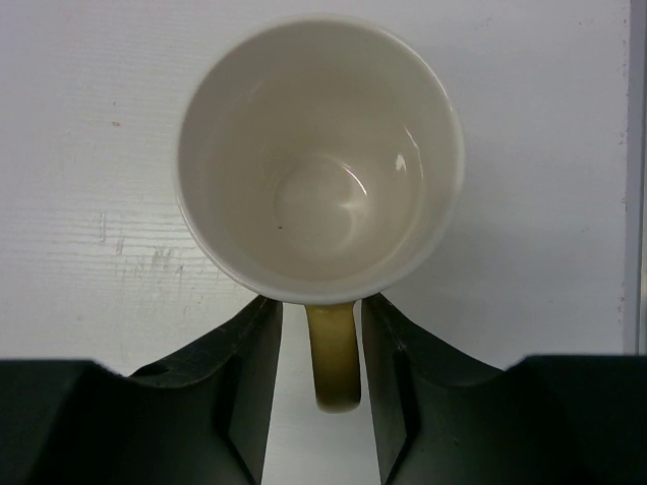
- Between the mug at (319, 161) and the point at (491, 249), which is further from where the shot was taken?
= point at (491, 249)
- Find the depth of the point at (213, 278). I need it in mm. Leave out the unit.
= 206
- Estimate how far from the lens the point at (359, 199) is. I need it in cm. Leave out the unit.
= 16.5
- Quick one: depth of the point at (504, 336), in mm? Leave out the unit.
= 208
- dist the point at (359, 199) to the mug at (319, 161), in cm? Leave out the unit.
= 2.3
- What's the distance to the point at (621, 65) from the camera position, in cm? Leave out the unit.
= 21.6
